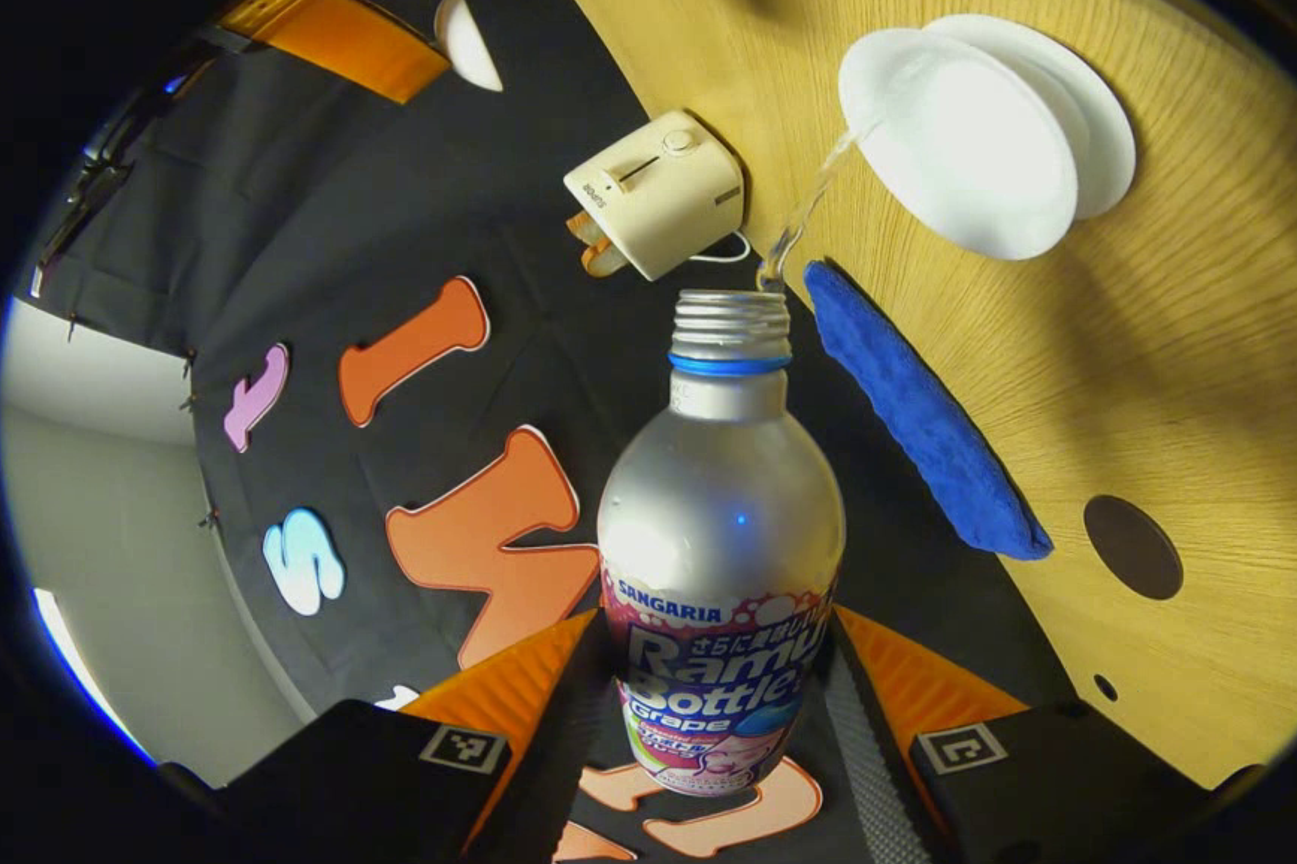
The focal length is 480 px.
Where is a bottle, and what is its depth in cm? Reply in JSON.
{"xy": [723, 516], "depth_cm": 9.5}
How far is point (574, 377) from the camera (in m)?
0.615
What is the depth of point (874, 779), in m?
0.064
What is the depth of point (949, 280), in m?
0.256
